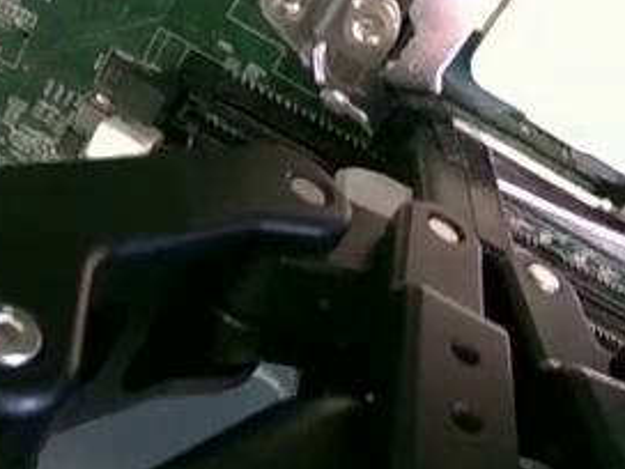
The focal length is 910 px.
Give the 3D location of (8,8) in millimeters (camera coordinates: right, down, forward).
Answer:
(-50, -37, 152)

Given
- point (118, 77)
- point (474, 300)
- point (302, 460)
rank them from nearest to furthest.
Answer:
1. point (302, 460)
2. point (474, 300)
3. point (118, 77)

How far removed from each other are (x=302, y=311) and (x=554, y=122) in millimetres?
60

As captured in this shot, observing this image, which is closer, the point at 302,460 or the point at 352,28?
the point at 302,460

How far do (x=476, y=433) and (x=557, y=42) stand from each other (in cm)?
7.8

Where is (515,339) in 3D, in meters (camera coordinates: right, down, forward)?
(0.025, 0.013, 0.112)

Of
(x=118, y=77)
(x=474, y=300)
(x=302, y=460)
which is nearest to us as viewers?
(x=302, y=460)

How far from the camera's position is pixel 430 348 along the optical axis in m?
0.091

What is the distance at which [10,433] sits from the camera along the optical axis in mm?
73

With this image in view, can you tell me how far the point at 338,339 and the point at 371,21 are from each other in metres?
0.055

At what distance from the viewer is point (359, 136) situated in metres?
0.159

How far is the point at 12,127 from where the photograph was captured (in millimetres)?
164

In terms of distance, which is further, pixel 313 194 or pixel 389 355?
pixel 313 194

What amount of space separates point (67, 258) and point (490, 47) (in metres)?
0.081

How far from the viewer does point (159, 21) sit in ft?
0.495

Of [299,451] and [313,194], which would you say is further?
[313,194]

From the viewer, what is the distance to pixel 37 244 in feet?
0.284

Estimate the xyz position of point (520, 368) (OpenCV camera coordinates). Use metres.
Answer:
(0.025, 0.016, 0.108)

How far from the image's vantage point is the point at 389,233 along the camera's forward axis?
4.72 inches

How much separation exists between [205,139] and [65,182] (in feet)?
0.195

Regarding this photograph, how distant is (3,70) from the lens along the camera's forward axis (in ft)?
0.517

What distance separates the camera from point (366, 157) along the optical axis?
0.526 feet
